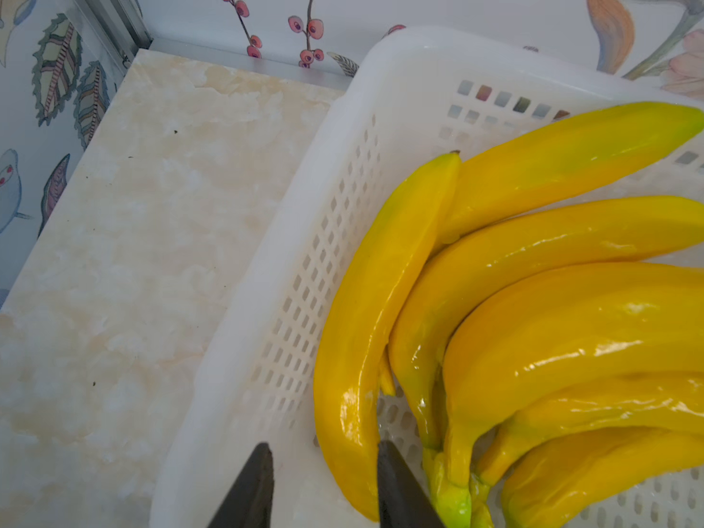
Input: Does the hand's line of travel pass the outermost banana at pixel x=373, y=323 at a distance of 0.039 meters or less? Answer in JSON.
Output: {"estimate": true}
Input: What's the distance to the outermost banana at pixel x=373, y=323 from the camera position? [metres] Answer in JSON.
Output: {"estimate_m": 0.161}
